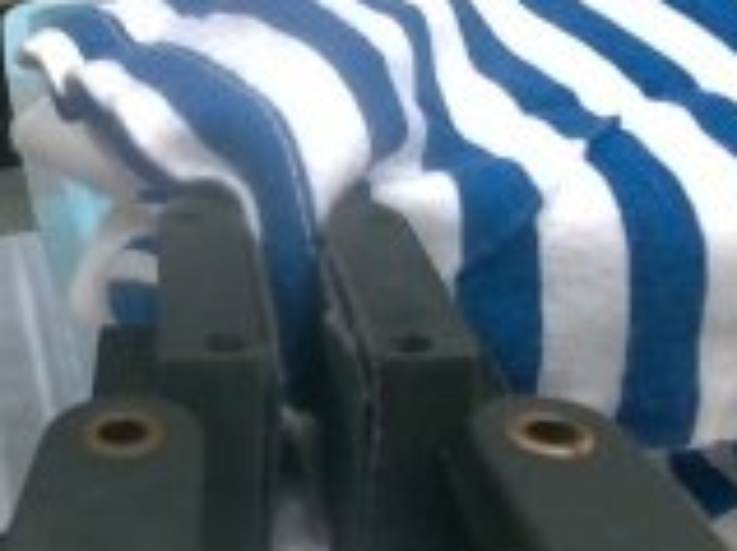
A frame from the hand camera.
Give me the direct distance from point (x=336, y=238) to the cloth at (x=706, y=122). No need to be exact. Tell me briefly. Close to 6 cm.
the depth at point (x=215, y=108)? No need to be exact. Tell me briefly. That's 11 cm.
Distance of point (x=127, y=507) from the lens? No need to be exact. Tell me briefly. 6 cm from the camera.
If I'm looking through this camera, how far away is point (x=521, y=544)? No need to be exact. Tell me briefly. Roughly 6 cm.
Judging from the image, how far is point (x=34, y=243) from point (x=521, y=544)? No need to be exact. Tell me briefly. approx 36 cm
does the cloth at (x=706, y=122) sit further than 9 cm away from the lens
Answer yes or no. Yes.
how far between point (x=340, y=469) and point (x=581, y=423)
No need to be exact. Tell me briefly. I'd say 2 cm.
